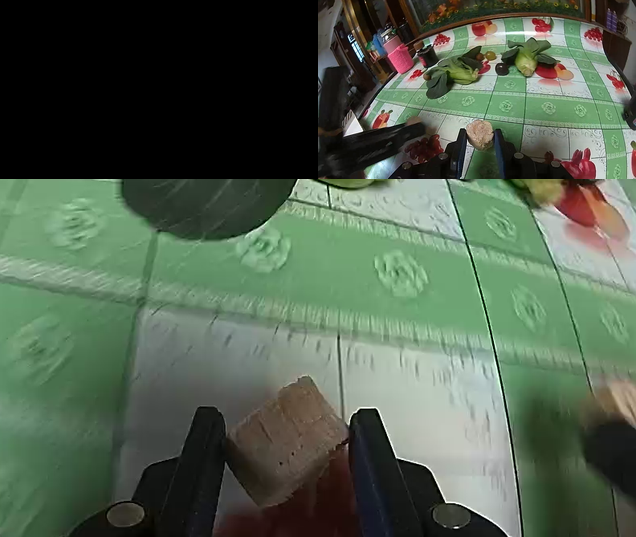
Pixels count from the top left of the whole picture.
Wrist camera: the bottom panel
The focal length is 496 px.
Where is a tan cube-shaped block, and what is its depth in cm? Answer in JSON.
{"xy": [287, 449], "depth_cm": 10.4}
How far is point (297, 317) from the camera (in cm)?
17.3
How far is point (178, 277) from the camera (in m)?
0.168
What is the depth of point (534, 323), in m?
0.205
